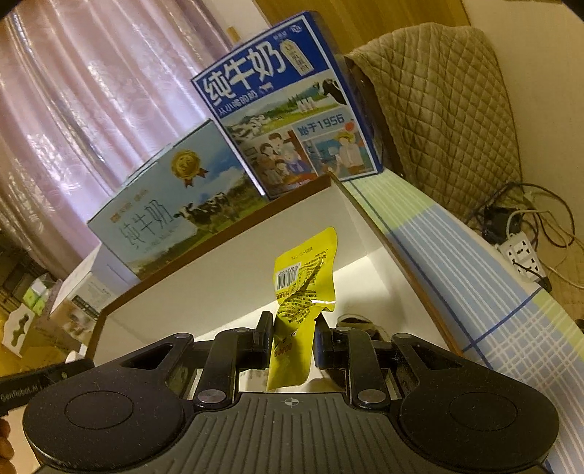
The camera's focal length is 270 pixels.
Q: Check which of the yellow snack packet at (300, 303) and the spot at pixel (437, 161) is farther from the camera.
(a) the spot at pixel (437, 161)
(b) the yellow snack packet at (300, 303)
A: (a) the spot at pixel (437, 161)
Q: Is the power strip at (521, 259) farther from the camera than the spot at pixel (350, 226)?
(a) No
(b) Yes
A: (b) Yes
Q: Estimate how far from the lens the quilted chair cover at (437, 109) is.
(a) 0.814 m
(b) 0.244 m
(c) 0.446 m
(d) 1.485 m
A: (c) 0.446 m
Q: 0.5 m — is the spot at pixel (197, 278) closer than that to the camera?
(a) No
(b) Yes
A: (b) Yes
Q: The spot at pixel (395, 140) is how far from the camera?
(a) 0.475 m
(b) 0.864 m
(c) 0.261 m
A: (a) 0.475 m
